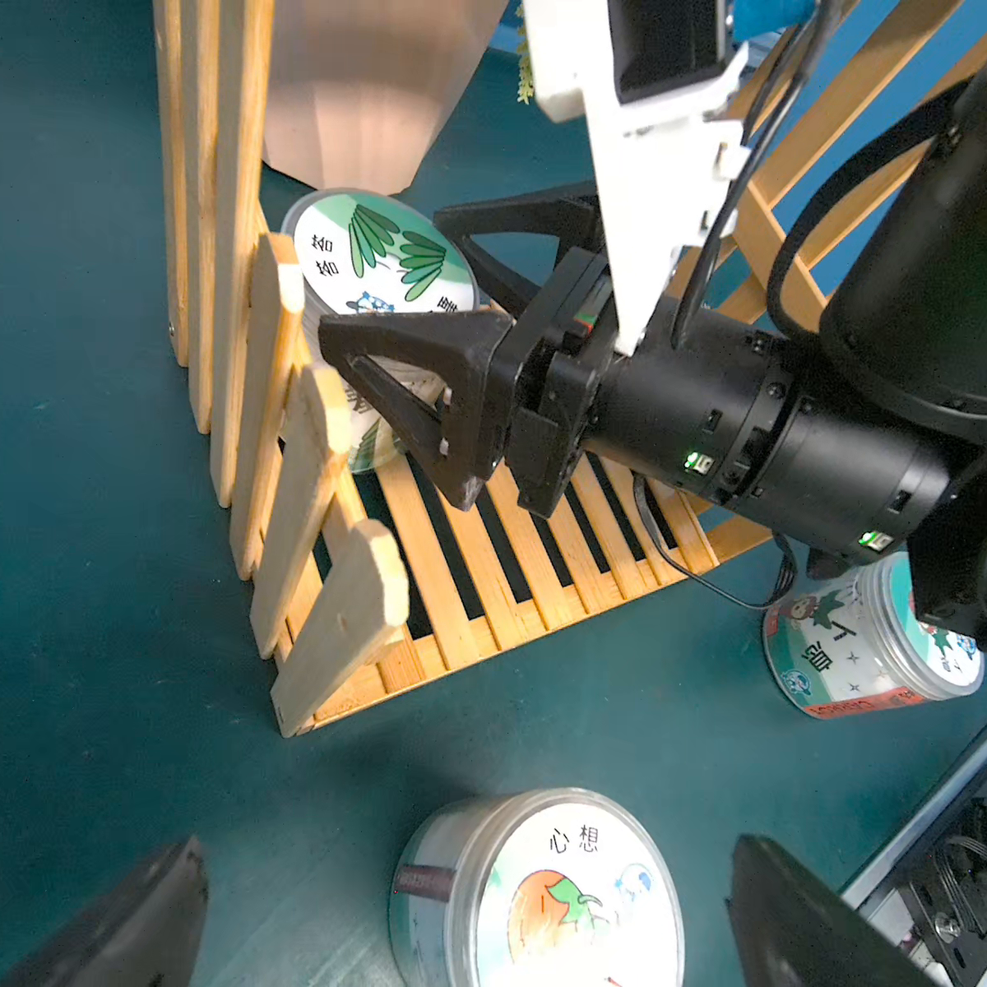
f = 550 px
[INFO] the container at x=535, y=892 from fingertips, gripper axes: 0.9 inches right, 3.4 inches down and 1.9 inches forward.
